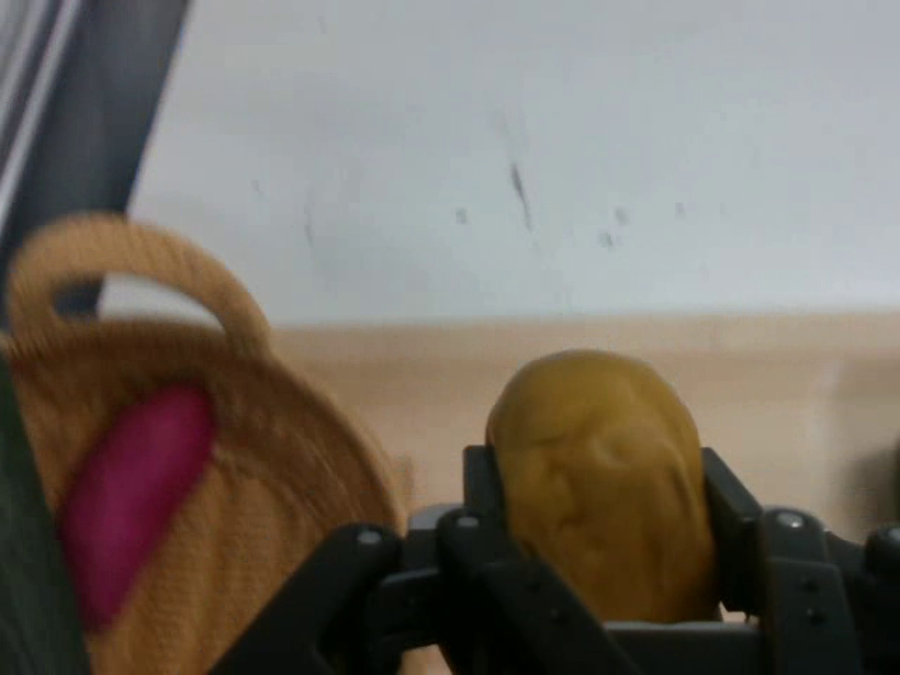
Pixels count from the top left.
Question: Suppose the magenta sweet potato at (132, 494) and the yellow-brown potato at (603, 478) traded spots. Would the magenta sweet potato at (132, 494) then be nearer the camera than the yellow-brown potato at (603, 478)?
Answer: yes

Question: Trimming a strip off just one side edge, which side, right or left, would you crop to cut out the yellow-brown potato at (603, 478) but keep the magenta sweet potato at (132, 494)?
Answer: right

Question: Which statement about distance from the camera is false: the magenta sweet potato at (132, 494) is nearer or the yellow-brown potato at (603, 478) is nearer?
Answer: the magenta sweet potato is nearer

